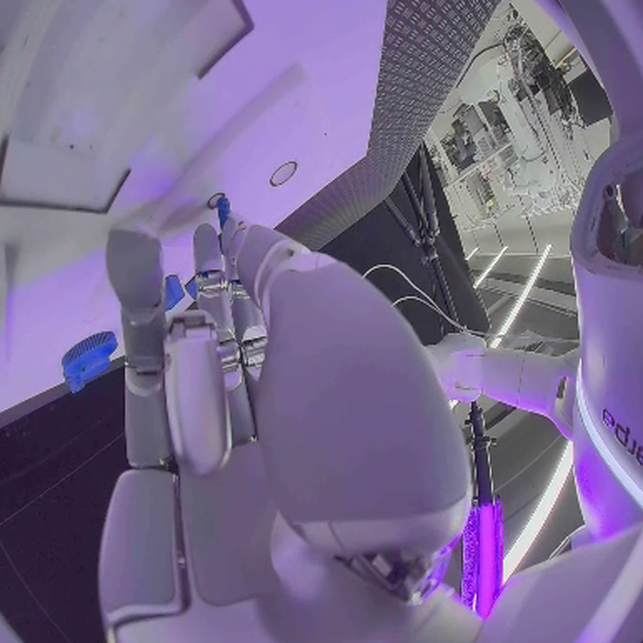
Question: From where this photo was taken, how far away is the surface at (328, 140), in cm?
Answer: 14.7 centimetres

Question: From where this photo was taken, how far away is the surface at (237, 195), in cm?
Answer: 12.8 centimetres

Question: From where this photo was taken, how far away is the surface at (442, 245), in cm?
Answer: 128.0 centimetres

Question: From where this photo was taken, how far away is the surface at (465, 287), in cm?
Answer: 132.4 centimetres

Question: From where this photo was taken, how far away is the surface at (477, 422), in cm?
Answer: 59.5 centimetres

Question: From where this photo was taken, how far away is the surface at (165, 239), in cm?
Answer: 11.2 centimetres

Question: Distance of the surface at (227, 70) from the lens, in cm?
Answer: 5.3 centimetres

